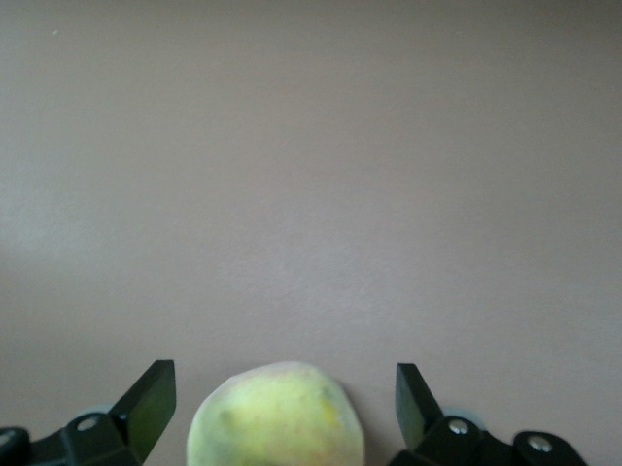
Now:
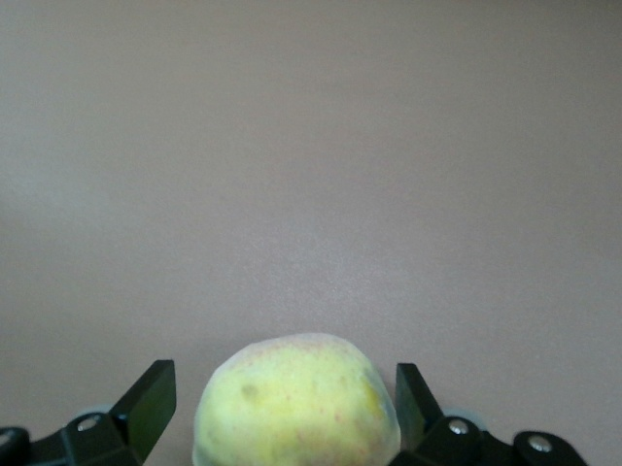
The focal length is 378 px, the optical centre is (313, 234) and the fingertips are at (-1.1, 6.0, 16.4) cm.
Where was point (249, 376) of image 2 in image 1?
[226, 403]
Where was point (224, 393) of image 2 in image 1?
[206, 419]
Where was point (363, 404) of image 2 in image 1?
[321, 417]
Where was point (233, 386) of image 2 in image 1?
[213, 413]
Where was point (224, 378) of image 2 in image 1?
[208, 406]
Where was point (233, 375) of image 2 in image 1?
[214, 403]
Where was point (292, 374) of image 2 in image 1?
[260, 397]
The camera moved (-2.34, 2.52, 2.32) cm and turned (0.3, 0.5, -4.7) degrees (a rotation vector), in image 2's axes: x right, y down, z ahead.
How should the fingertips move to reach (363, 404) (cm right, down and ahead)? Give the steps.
Match in image 1: (321, 417)
Lens distortion: small
With the camera's turn undone = (321, 417) rotated by (-0.3, -0.5, 4.7) degrees = (303, 419)
Parallax in x = 303 − 363 = -60 px
Pixels from centre = 303 − 313 = -10 px
Depth = (focal length × move right − pixels from centre × move ahead) / parallax = (378 × (-2.34) − (-10) × 2.32) / (-60) = (-884.52 − (-23.2)) / (-60) = -861.32 / (-60) = 14.4 cm
Right of the camera = (x − centre x) × depth / focal length = (363 − 313) × 14.4 / 378 = 1.9 cm
Down from the camera = (y − centre y) × depth / focal length = (404 − 234) × 14.4 / 378 = 6.5 cm
Offset = (right, down, depth) − fingertips = (1.9, 6.5, 14.4) − (-1.1, 6.0, 16.4) = (3.0, 0.5, -2.0) cm
Between the fingers? maybe
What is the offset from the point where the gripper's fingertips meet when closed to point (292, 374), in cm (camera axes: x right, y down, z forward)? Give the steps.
Match in image 1: (260, 397)
Lens distortion: small
With the camera's turn undone = (260, 397) rotated by (-0.3, -0.5, 4.7) degrees = (243, 395)
Parallax in x = 243 − 292 = -49 px
Pixels from centre = 243 − 313 = -70 px
Depth = (focal length × move right − pixels from centre × move ahead) / parallax = (378 × (-2.34) − (-70) × 2.32) / (-49) = (-884.52 − (-162.4)) / (-49) = -722.12 / (-49) = 14.7 cm
Right of the camera = (x − centre x) × depth / focal length = (292 − 313) × 14.7 / 378 = -0.8 cm
Down from the camera = (y − centre y) × depth / focal length = (374 − 234) × 14.7 / 378 = 5.4 cm
Offset = (right, down, depth) − fingertips = (-0.8, 5.4, 14.7) − (-1.1, 6.0, 16.4) = (0.3, -0.6, -1.7) cm
Between the fingers? yes
